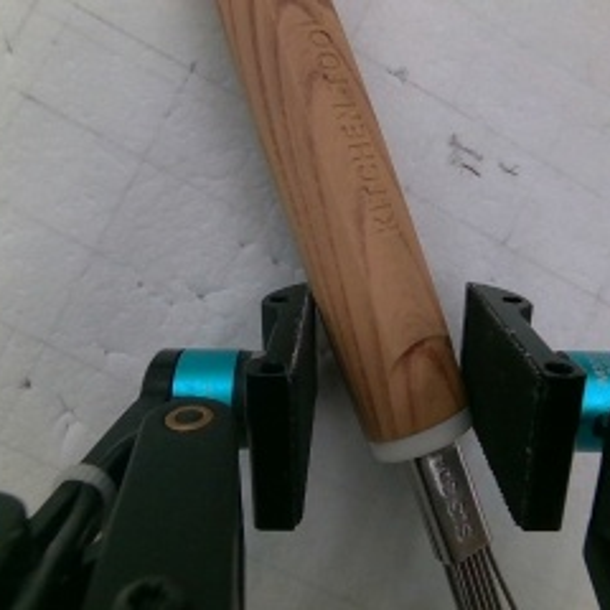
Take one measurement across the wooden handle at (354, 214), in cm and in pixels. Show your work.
True size ≈ 1.7 cm
Opposite edges: (295, 234), (403, 198)
Apparent size = √((403 - 295)² + (234 - 198)²) = 114 px
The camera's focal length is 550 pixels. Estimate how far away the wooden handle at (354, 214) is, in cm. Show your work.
Distance = focal length · true size / apparent size = 550 · 1.7 / 114 = 8.2 cm
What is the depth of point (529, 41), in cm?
11.0
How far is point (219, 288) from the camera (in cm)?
10.3
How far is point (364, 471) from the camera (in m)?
0.108
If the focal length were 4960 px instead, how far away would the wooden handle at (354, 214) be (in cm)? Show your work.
Distance = focal length · true size / apparent size = 4960 · 1.7 / 114 = 74.0 cm
